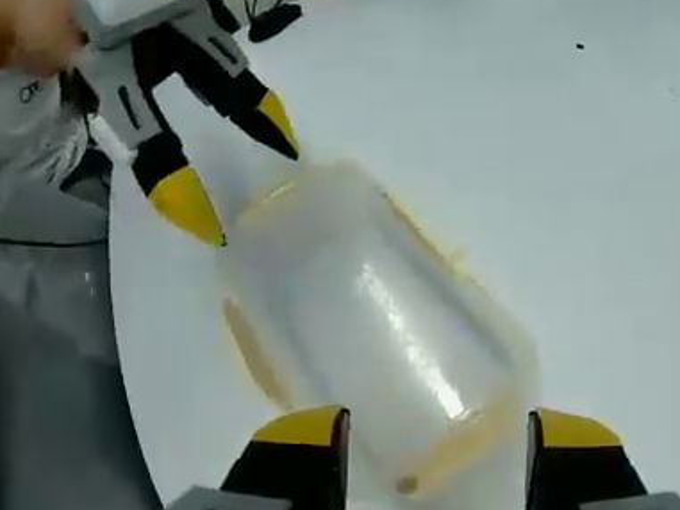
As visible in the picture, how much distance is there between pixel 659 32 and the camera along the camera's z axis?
0.936 ft

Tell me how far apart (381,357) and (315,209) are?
0.136 m

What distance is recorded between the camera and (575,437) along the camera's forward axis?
0.078 meters

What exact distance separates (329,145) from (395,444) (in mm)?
261

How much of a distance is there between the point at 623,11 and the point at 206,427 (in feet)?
2.209

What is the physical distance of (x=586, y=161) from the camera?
24.5 cm

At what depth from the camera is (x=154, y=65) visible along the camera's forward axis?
0.181 m

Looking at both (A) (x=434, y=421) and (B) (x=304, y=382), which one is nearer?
(A) (x=434, y=421)

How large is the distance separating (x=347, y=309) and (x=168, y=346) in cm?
16.7

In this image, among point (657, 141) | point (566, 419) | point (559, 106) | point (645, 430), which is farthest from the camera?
point (559, 106)

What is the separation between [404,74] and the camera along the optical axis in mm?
368

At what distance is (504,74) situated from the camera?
322 mm

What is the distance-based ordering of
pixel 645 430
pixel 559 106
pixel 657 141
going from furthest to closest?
pixel 559 106 → pixel 657 141 → pixel 645 430

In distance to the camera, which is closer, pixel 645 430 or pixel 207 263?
pixel 645 430

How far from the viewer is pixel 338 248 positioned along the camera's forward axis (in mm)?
285

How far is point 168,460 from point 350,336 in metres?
0.189

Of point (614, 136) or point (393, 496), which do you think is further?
point (614, 136)

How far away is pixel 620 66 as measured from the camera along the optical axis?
0.279m

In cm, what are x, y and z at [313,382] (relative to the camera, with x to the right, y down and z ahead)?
(-2.1, 8.5, 24.3)

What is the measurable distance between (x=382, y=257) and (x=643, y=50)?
0.391 meters

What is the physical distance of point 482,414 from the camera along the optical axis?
0.196 meters

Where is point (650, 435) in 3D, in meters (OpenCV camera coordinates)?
(0.173, 0.115, 0.147)

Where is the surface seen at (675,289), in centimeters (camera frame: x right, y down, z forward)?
(21.9, 2.9, 17.6)
